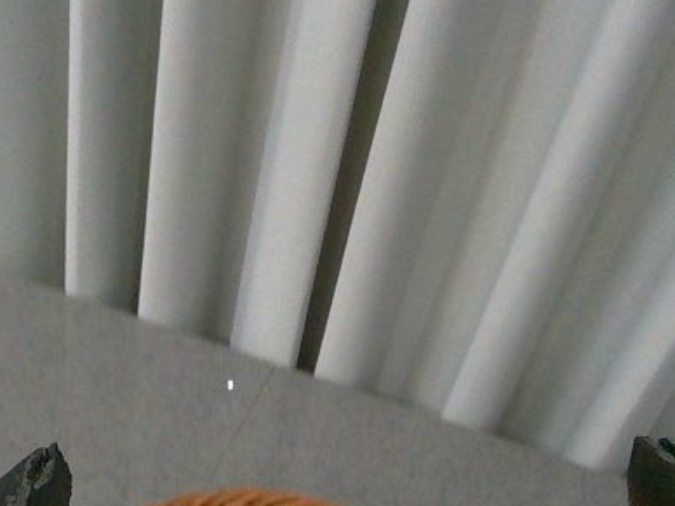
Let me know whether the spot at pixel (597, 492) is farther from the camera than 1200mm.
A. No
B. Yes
A. No
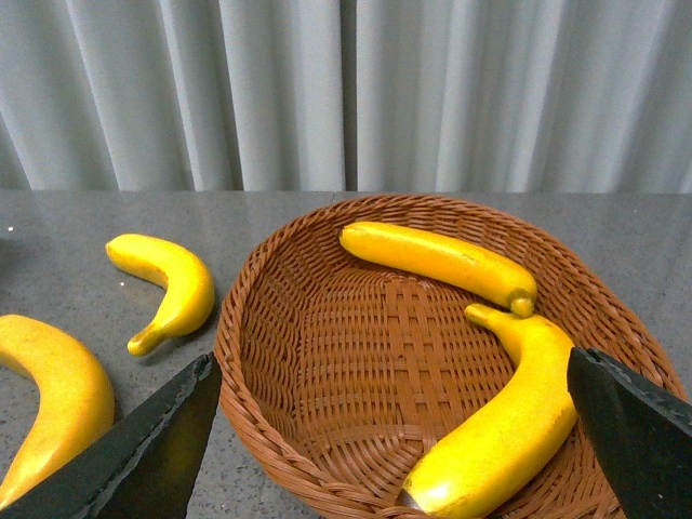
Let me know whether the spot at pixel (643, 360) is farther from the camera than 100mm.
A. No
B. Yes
B. Yes
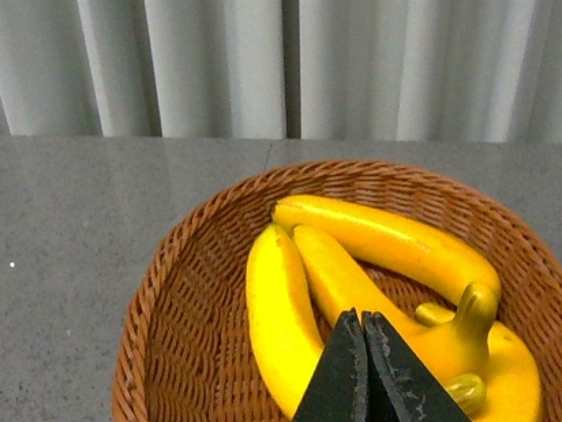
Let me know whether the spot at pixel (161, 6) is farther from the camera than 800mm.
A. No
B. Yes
A. No
